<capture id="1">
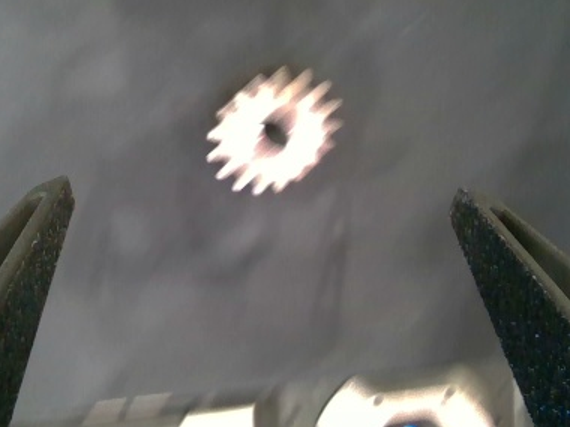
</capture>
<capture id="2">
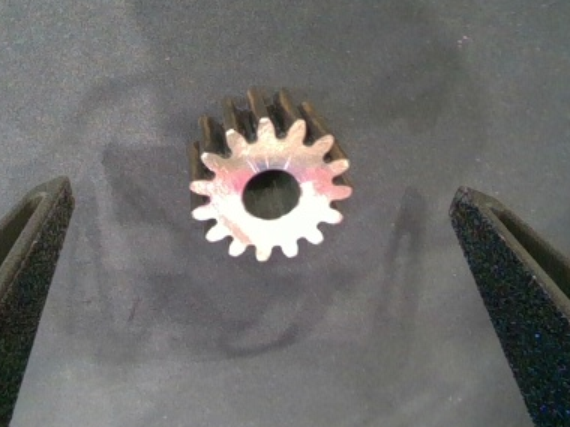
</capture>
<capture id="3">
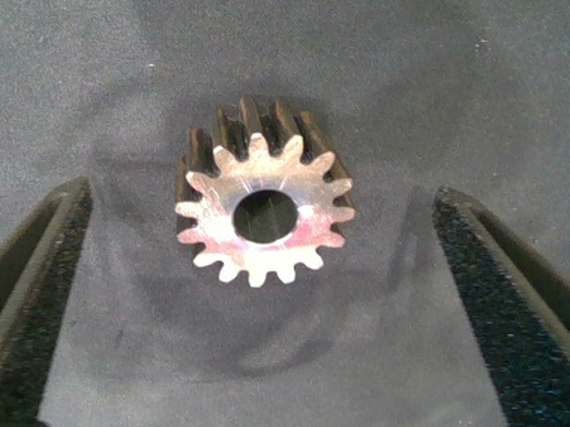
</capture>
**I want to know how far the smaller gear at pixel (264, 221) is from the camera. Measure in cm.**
11.7 centimetres

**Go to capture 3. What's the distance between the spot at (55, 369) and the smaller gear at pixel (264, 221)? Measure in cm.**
10.3 centimetres

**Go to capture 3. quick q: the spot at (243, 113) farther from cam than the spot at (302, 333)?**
Nope

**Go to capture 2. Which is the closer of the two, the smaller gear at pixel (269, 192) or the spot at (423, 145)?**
The smaller gear at pixel (269, 192)

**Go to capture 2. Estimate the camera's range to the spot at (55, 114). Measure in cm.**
12.6 centimetres

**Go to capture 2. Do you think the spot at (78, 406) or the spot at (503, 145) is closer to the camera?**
The spot at (503, 145)

